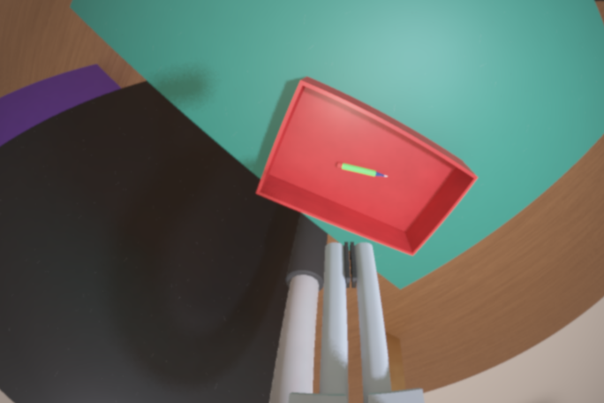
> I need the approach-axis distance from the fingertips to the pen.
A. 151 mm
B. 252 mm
B
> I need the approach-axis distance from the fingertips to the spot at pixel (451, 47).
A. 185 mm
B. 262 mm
B
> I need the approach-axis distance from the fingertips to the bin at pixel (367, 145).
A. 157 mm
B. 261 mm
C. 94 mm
B
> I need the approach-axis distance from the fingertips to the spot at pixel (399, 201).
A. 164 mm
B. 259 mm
B
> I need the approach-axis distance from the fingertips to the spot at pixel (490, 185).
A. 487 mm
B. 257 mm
B
